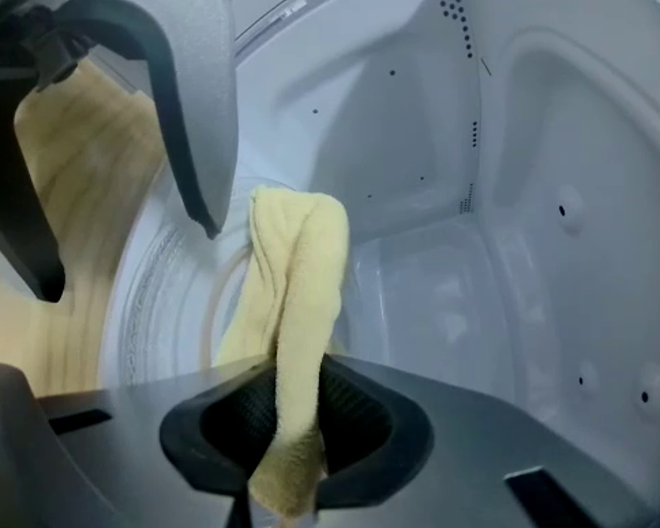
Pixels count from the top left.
pale yellow cloth visible: yes
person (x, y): person not visible
